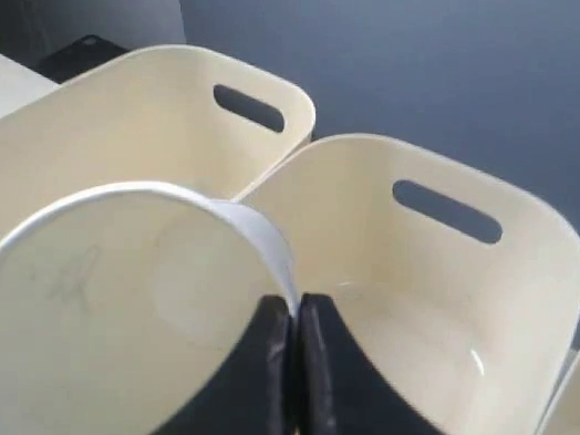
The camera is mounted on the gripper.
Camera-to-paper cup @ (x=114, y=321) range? Somewhere near 158 millimeters.
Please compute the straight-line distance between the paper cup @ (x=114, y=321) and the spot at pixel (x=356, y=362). 92 millimeters
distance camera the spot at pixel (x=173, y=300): I'd say 173 millimeters.
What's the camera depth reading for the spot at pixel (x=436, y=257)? The depth is 378 millimeters.
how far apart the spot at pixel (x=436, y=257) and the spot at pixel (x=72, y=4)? About 1127 millimeters, straight-line.
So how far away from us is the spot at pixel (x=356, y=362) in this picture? Approximately 89 millimeters.
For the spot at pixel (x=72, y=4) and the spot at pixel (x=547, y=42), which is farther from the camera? It would be the spot at pixel (x=72, y=4).
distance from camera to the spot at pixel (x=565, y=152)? I'd estimate 590 millimeters.
